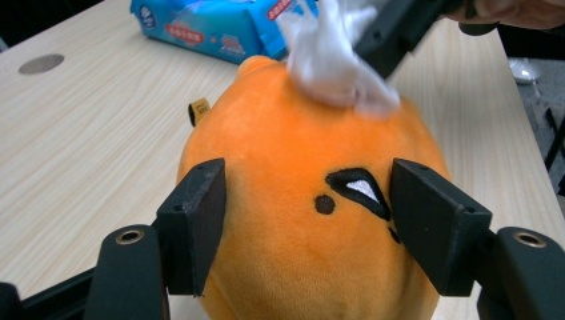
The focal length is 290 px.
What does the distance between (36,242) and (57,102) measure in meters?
0.171

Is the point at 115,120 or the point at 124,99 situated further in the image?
the point at 124,99

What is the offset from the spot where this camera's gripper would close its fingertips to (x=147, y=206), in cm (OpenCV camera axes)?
(-10.3, 2.4, 8.6)

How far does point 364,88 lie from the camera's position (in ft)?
0.362

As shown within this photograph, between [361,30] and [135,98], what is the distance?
25.3cm

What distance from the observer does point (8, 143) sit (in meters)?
0.253

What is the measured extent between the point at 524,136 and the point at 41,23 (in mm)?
2178

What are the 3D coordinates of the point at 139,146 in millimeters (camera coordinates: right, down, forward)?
(-120, -12, 241)

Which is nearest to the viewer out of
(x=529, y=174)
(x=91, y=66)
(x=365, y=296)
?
(x=365, y=296)

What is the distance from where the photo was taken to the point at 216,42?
30.8cm

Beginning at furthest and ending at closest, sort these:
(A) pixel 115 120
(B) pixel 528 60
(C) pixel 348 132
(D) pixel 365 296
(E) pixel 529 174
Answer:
(B) pixel 528 60, (A) pixel 115 120, (E) pixel 529 174, (C) pixel 348 132, (D) pixel 365 296

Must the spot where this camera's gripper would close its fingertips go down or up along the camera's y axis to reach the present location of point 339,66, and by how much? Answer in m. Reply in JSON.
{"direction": "up", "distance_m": 0.041}

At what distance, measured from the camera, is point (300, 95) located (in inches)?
3.93

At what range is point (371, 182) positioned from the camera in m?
0.090

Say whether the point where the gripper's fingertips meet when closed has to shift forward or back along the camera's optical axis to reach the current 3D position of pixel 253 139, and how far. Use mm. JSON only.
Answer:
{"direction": "back", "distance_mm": 20}

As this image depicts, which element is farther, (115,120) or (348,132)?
(115,120)

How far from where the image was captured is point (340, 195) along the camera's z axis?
8.7cm

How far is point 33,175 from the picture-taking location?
0.742 feet

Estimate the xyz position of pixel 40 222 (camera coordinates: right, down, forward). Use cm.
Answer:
(-16.5, 4.2, 19.6)

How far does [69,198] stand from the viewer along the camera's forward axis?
0.208 metres

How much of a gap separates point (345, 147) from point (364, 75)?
0.105ft

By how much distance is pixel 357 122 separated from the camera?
0.101m

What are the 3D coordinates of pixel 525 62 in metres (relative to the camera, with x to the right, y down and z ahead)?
(1.155, -0.467, 1.364)

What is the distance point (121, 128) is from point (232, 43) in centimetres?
13.7

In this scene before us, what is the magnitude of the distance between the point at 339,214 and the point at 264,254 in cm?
2.4

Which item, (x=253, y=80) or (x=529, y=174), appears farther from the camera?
(x=529, y=174)

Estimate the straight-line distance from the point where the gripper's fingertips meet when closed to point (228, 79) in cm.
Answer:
21.8
